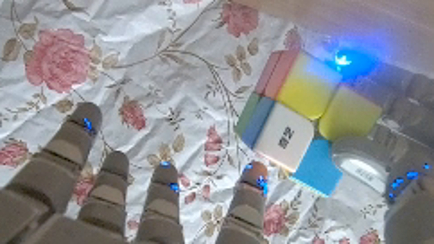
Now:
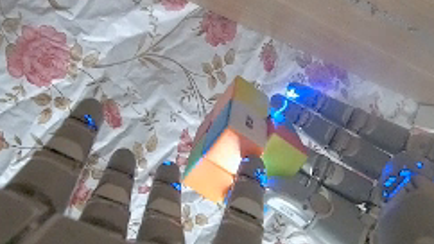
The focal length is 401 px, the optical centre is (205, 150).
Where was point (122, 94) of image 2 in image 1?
[145, 94]
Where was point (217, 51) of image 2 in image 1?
[240, 41]
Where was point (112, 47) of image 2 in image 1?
[131, 46]
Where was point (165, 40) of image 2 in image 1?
[186, 34]
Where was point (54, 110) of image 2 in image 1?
hidden
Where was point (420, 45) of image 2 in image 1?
out of view
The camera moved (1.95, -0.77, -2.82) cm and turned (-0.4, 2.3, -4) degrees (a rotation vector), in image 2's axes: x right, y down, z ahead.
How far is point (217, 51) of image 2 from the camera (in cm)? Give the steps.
Match in image 1: (240, 41)
Lens distortion: small, but non-square pixels can throw off triangulation
Estimated depth ≈ 62.9 cm
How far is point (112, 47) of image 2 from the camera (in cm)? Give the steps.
Match in image 1: (131, 46)
Lens distortion: small, but non-square pixels can throw off triangulation
Estimated depth ≈ 57.8 cm
